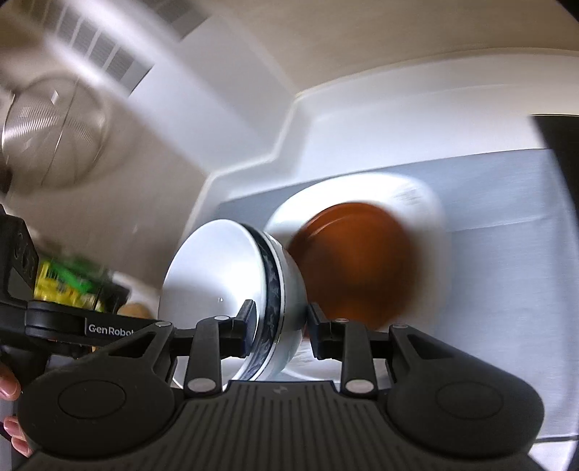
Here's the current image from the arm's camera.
In this photo, of the brown plate @ x=356, y=261 and the white bowl @ x=232, y=286, the more distant one is the brown plate.
In this photo, of the spot at pixel x=400, y=209 and the spot at pixel x=226, y=265, the more distant one is the spot at pixel x=400, y=209.
In this photo, of the spot at pixel x=409, y=297 and the spot at pixel x=177, y=161, the more distant one is the spot at pixel x=177, y=161.
